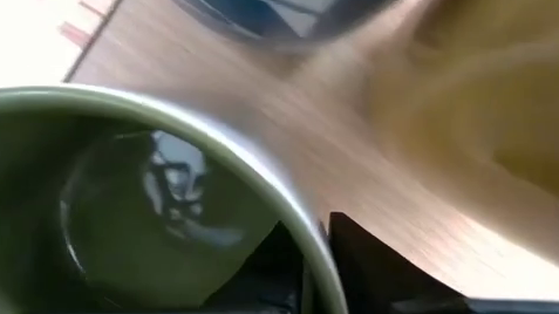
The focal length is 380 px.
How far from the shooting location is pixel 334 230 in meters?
0.093

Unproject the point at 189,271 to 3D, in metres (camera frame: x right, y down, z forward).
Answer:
(-0.035, 0.045, 0.146)

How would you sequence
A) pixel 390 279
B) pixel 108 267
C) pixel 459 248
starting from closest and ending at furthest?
pixel 390 279, pixel 108 267, pixel 459 248

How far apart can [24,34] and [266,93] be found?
133mm

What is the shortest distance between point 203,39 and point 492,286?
163 millimetres

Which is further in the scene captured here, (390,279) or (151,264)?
(151,264)

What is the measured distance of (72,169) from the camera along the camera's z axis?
14.1cm

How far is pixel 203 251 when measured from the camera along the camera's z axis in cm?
14.7

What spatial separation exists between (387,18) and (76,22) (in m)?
0.150

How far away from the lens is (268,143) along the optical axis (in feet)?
0.508

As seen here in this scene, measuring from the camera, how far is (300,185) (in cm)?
15.6

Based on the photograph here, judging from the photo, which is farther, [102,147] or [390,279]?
[102,147]

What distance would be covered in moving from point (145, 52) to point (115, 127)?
3.2 cm

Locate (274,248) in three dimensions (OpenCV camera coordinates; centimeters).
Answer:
(-0.1, 2.0, 8.0)

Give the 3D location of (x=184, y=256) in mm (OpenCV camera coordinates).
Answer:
(-37, 39, 147)

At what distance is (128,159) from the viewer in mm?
146

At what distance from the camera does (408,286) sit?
0.213 feet

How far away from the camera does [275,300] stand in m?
0.060

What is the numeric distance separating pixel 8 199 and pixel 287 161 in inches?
3.81

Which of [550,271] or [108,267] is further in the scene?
[550,271]

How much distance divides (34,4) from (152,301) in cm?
15.8

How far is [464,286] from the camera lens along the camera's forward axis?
0.539 ft

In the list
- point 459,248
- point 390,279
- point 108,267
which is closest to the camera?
point 390,279
